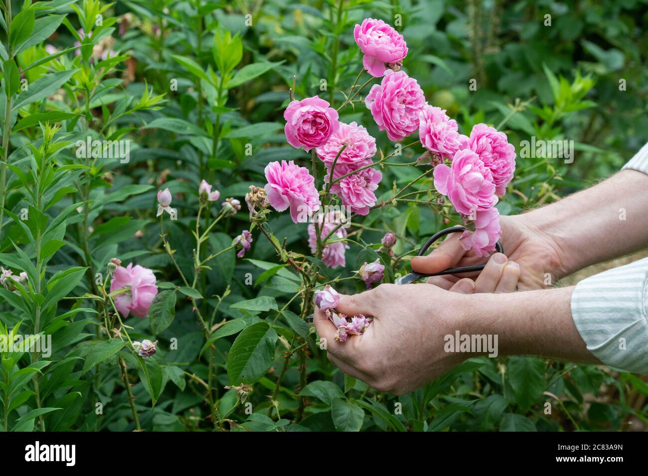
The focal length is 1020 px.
Input: Is it more than 400 millimeters from the camera to the green leaf seen at column 251, row 354? True or false?
Output: true
Input: Is it more than 2000 millimeters from the camera to the pale pink rose seen at column 396, row 104? True or false?
Output: false
Input: Is it more than 800 millimeters from the camera to the garden scissors seen at column 449, row 271? True or false?
Output: true
Input: Is it more than 600 millimeters from the camera to the point at column 512, row 308? True or false?
Output: true
Input: Is it more than 790 millimeters from the camera to the point at column 589, row 212? True or false?
Output: true
Input: Is it more than 2000 millimeters from the camera to the point at column 555, row 299? True or false?
Output: false
Input: Depth estimate for the point at column 446, row 184, please. A rough figure will do.
Output: 895 millimeters
Input: Give the 3D distance separating the green leaf seen at column 251, row 354 and the point at column 446, row 184. A rough figure will do.
Output: 232 millimeters
